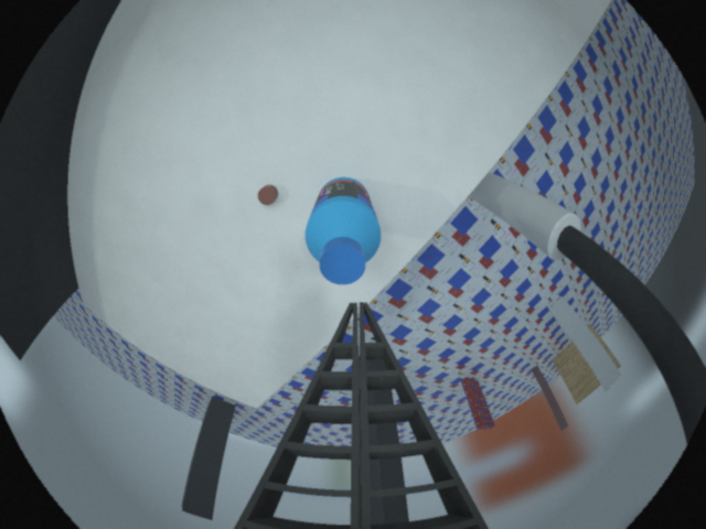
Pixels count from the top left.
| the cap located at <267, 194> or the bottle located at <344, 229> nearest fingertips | The bottle |
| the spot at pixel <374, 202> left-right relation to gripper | Right |
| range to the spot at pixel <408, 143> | 235 mm |
